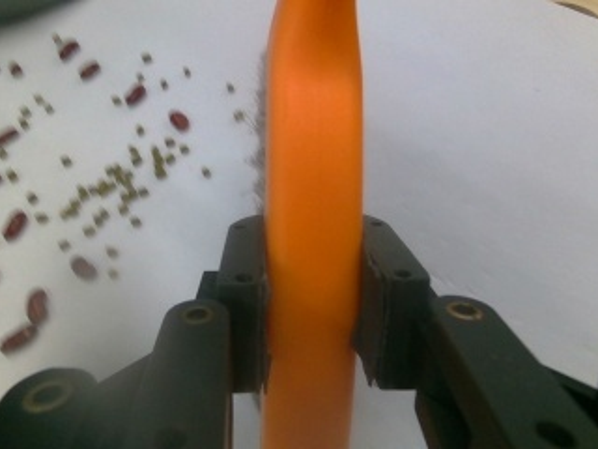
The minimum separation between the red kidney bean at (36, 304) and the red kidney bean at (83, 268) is 15mm.
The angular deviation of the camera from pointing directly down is 30 deg.
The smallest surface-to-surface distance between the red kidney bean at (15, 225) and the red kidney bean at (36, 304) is 35mm.
